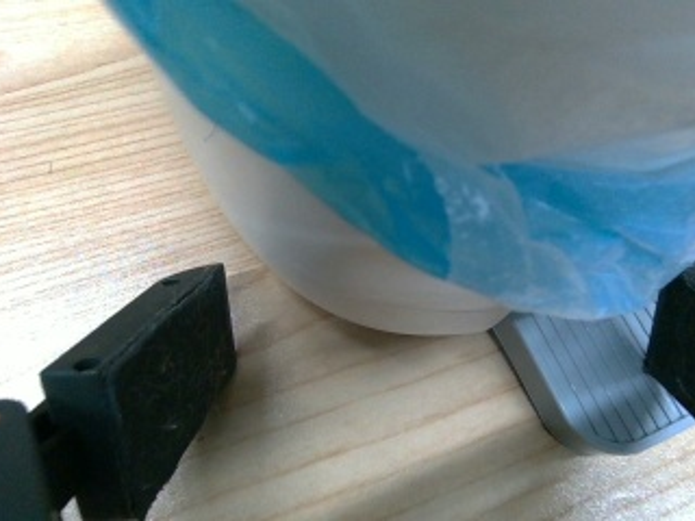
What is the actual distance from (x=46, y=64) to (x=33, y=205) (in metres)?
0.049

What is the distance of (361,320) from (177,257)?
0.046 metres

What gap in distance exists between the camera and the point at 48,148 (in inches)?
4.89

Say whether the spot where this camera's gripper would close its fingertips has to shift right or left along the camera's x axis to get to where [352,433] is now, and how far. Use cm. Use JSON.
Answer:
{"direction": "left", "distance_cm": 1.9}

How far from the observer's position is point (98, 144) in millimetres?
126

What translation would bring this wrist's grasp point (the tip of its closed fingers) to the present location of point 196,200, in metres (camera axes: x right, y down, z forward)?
(-0.057, -0.022, 0.006)

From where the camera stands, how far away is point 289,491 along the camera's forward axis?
8.7 cm

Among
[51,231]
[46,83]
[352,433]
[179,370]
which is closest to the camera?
[179,370]

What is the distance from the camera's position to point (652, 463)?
0.297 feet

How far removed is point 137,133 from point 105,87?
0.066 ft

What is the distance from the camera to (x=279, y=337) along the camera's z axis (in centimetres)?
10.2

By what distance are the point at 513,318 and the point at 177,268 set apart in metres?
0.075

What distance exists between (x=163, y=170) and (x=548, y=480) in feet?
0.370

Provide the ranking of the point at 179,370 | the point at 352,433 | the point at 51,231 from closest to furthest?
the point at 179,370, the point at 352,433, the point at 51,231

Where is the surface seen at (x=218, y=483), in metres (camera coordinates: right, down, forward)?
(-0.023, 0.041, 0.088)

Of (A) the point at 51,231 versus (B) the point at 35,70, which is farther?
(B) the point at 35,70

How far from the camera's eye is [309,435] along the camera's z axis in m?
0.092

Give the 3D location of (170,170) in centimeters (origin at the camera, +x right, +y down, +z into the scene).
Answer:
(-4.4, -2.3, 12.3)

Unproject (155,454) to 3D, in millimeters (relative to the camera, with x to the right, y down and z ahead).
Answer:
(-25, 26, 65)

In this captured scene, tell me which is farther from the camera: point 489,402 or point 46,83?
point 46,83

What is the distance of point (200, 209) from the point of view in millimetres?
117

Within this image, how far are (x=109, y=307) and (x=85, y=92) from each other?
0.220ft

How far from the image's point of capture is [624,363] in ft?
0.290

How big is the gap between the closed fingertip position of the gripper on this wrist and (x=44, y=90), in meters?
0.117

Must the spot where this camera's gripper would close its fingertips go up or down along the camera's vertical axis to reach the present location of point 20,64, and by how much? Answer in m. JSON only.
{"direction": "up", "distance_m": 0.062}

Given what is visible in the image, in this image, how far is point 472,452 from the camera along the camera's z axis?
0.091 m

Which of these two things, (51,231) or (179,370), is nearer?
(179,370)
